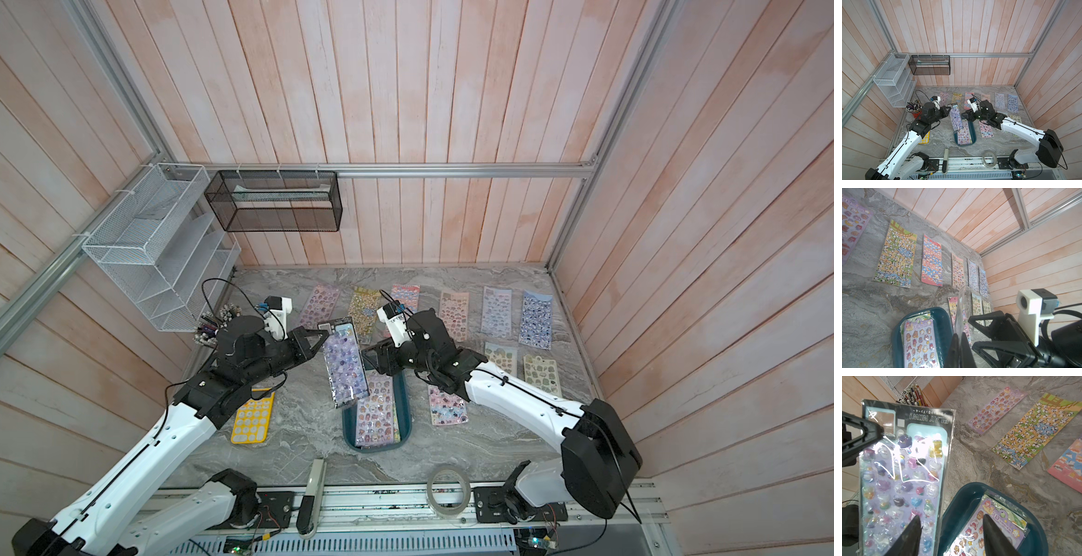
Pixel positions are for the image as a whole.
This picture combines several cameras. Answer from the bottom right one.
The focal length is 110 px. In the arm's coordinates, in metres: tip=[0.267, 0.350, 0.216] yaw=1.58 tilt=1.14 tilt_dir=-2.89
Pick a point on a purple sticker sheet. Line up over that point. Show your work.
Purple sticker sheet: pixel (905, 479)
Going straight down, the gripper lands at: (998, 534)
Error right in the image ~ -0.047 m
Error up in the image ~ 0.036 m
Image right, in the arm's axes = (cos(yaw), sin(yaw)) = (cos(1.58), sin(1.58)) = (-0.009, 1.000)
Image up, in the arm's axes = (-sin(yaw), cos(yaw)) = (-1.000, -0.009)
Move = error right * image right + error up * image up = -0.047 * (-0.009, 1.000) + 0.036 * (-1.000, -0.009) = (-0.036, -0.047) m
Goal = tip + move = (0.267, 0.350) + (-0.036, -0.047) = (0.231, 0.303) m
Length of the move = sqrt((-0.036)**2 + (-0.047)**2) = 0.059 m
Already lined up (within 0.02 m)? 0.059 >= 0.02, so no
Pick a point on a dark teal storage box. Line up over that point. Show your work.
Dark teal storage box: pixel (965, 495)
Going straight down, the gripper lands at: (998, 534)
Error right in the image ~ -0.049 m
Error up in the image ~ 0.071 m
Image right, in the arm's axes = (cos(yaw), sin(yaw)) = (cos(1.58), sin(1.58)) = (-0.009, 1.000)
Image up, in the arm's axes = (-sin(yaw), cos(yaw)) = (-1.000, -0.009)
Move = error right * image right + error up * image up = -0.049 * (-0.009, 1.000) + 0.071 * (-1.000, -0.009) = (-0.071, -0.050) m
Goal = tip + move = (0.267, 0.350) + (-0.071, -0.050) = (0.196, 0.300) m
Length of the move = sqrt((-0.071)**2 + (-0.050)**2) = 0.087 m
Already lined up (within 0.02 m)? 0.087 >= 0.02, so no
